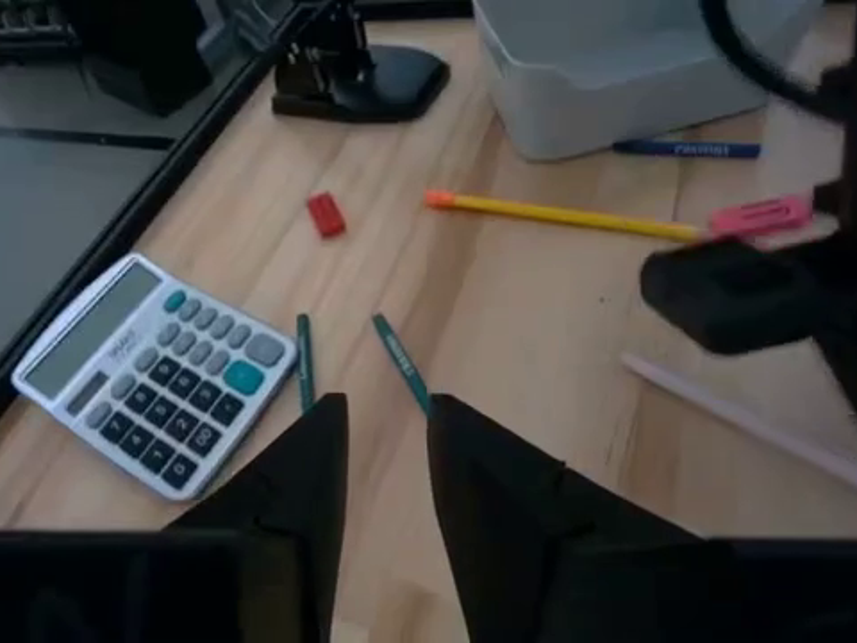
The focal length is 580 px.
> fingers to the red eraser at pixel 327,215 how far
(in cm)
Distance from the claw tips to the red eraser at pixel 327,215 is estimated at 34.0 centimeters.
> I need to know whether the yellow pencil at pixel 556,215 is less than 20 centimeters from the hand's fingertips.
No.
